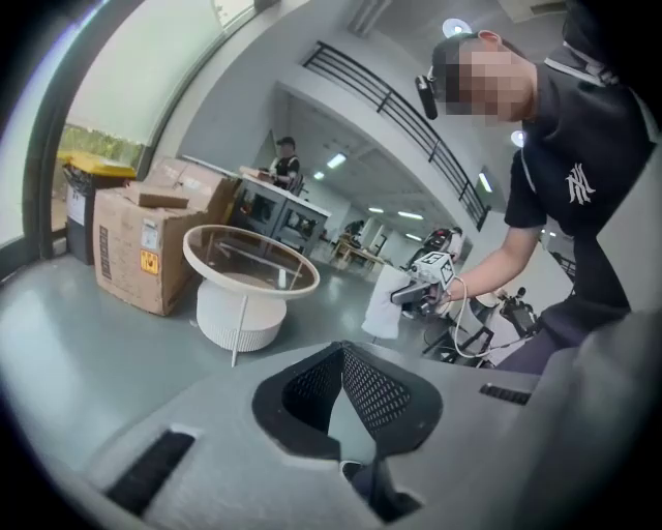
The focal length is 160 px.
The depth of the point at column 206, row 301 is 22.2 in.
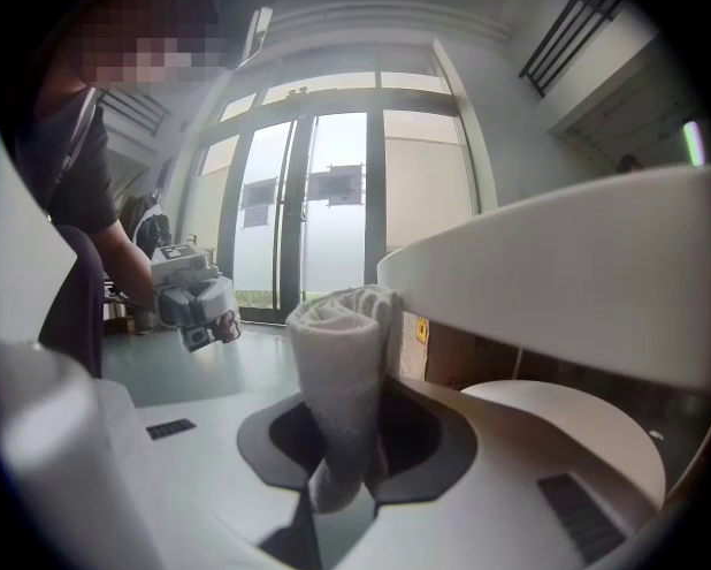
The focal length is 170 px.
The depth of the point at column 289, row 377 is 29.1 in.
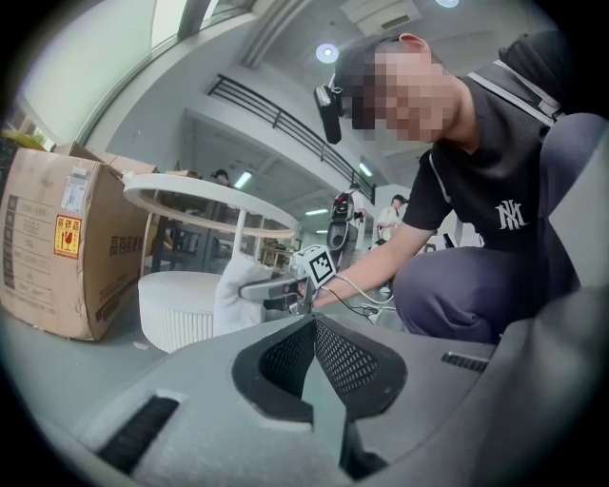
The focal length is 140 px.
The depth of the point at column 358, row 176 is 212.0 in.
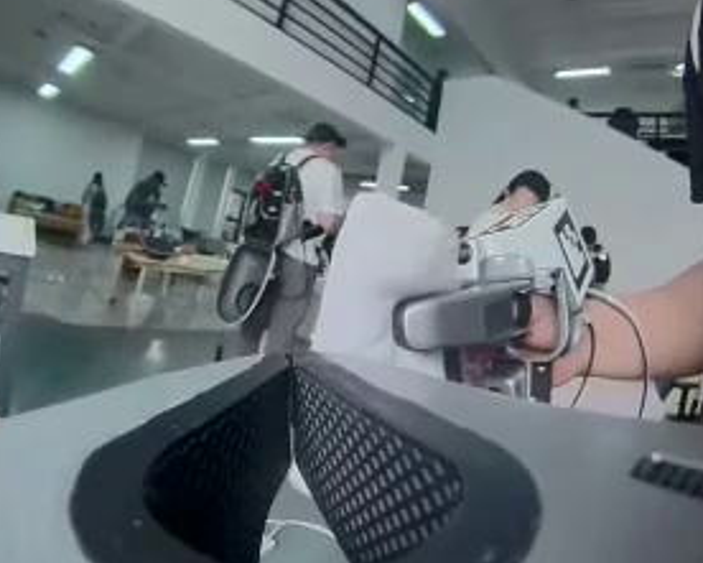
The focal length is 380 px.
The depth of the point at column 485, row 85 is 213.4 in.
